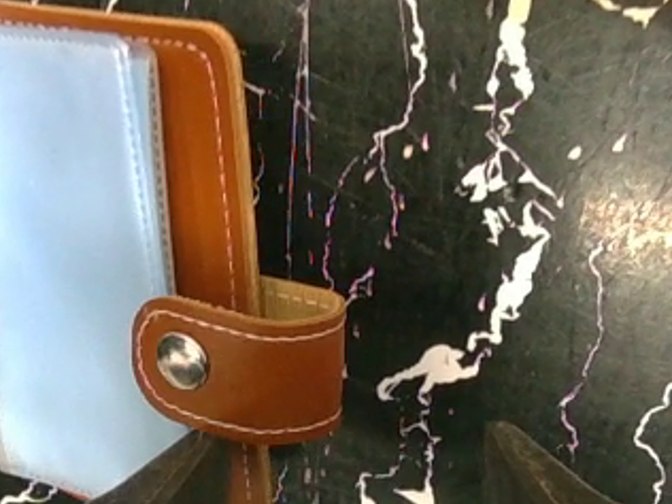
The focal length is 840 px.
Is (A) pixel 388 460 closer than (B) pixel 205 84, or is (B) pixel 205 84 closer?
(B) pixel 205 84

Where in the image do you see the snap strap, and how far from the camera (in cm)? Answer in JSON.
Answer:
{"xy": [224, 377], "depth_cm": 13.0}

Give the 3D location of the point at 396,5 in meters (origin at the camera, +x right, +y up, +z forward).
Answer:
(0.011, 0.045, 0.157)

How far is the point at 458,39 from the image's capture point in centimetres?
15.7

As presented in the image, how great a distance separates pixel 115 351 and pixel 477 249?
7.3 cm

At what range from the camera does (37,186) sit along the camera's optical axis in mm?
151

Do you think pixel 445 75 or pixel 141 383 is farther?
pixel 445 75

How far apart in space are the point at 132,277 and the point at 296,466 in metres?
0.069

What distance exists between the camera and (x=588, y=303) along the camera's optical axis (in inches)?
6.64

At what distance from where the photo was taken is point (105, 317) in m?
0.155

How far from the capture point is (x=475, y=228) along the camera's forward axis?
0.167 meters

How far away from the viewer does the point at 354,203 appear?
0.556 ft

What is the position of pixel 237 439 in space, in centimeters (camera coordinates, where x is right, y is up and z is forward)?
(-1.6, -3.0, 13.3)

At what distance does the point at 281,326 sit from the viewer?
12.6 centimetres

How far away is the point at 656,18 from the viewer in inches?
5.95

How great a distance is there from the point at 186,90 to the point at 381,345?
0.074 metres

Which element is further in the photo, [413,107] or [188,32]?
[413,107]

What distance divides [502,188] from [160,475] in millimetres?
87
